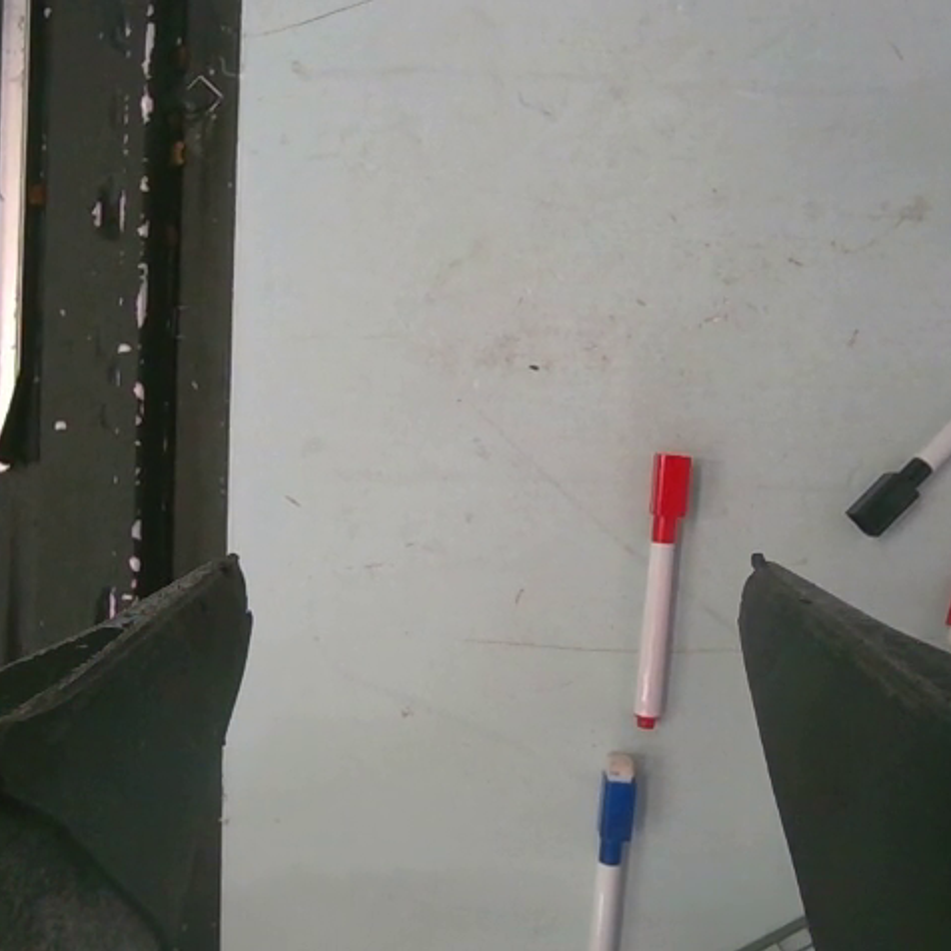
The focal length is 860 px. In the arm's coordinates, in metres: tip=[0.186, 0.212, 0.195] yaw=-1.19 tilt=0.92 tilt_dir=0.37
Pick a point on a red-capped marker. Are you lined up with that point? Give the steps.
Red-capped marker: at (672, 468)
Spot straight below the gripper: (489, 535)
Offset right in the picture ≈ 0.068 m
Offset up in the picture ≈ 0.025 m
Picture right, in the arm's axes = (cos(yaw), sin(yaw)) = (cos(-1.19), sin(-1.19)) = (0.372, -0.928)
Picture up, in the arm's axes = (-sin(yaw), cos(yaw)) = (0.928, 0.372)
Move = offset right × picture right + offset up × picture up = 0.068 × (0.372, -0.928) + 0.025 × (0.928, 0.372) = (0.048, -0.054) m
Goal = tip + move = (0.186, 0.212) + (0.048, -0.054) = (0.234, 0.158) m
Length of the move = √(0.048² + (-0.054)²) = 0.072 m
Lined up (within 0.02 m)? 0.072 ≥ 0.02, so no
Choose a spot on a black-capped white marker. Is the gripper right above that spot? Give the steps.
Black-capped white marker: at (890, 494)
Spot straight below the gripper: (489, 535)
Offset right in the picture ≈ 0.152 m
Offset up in the picture ≈ 0.016 m
Picture right, in the arm's axes = (cos(yaw), sin(yaw)) = (cos(-1.19), sin(-1.19)) = (0.372, -0.928)
Picture up, in the arm's axes = (-sin(yaw), cos(yaw)) = (0.928, 0.372)
Move = offset right × picture right + offset up × picture up = 0.152 × (0.372, -0.928) + 0.016 × (0.928, 0.372) = (0.071, -0.135) m
Goal = tip + move = (0.186, 0.212) + (0.071, -0.135) = (0.257, 0.077) m
Length of the move = √(0.071² + (-0.135)²) = 0.153 m
Lined up (within 0.02 m)? 0.153 ≥ 0.02, so no
